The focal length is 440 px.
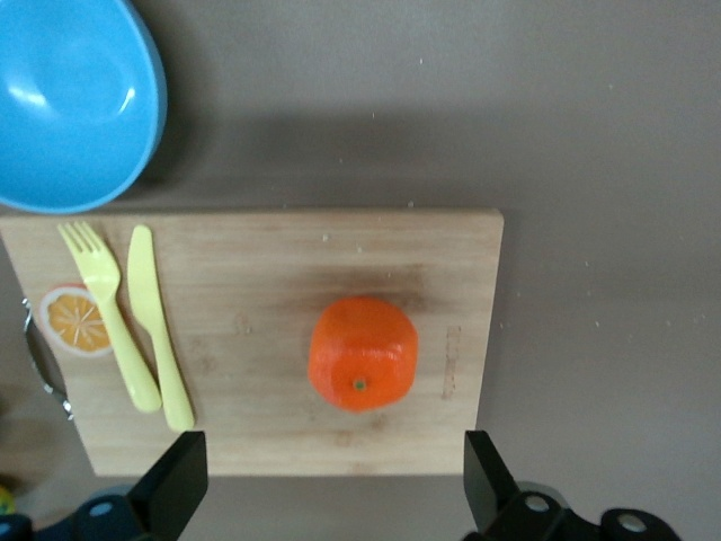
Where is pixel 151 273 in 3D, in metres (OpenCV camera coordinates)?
(-0.143, -0.001, 0.293)

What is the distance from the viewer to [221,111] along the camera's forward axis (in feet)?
0.870

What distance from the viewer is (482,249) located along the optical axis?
29.1 cm

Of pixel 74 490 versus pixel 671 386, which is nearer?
pixel 671 386

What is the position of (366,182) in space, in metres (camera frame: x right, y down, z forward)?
(0.002, -0.061, 0.286)

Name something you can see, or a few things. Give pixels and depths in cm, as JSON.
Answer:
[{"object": "board", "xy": [259, 294], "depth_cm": 30.4}, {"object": "orange", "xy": [364, 354], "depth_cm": 26.1}, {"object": "yellow fork", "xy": [107, 303], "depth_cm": 29.8}]

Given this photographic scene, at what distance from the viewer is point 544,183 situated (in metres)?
0.288

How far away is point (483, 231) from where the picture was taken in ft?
0.938

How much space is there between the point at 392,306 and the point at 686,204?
21.3cm

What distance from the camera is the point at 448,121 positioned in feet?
0.886

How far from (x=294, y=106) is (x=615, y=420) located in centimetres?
36.5

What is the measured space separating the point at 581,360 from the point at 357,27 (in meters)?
0.293

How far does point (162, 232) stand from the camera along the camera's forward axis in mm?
284

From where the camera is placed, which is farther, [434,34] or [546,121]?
[546,121]

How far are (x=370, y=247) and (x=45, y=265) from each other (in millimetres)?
220

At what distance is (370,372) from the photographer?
0.866 ft

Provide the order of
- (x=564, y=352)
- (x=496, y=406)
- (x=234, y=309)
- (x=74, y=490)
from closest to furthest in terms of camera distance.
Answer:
(x=234, y=309) < (x=564, y=352) < (x=496, y=406) < (x=74, y=490)

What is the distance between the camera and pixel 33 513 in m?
0.418
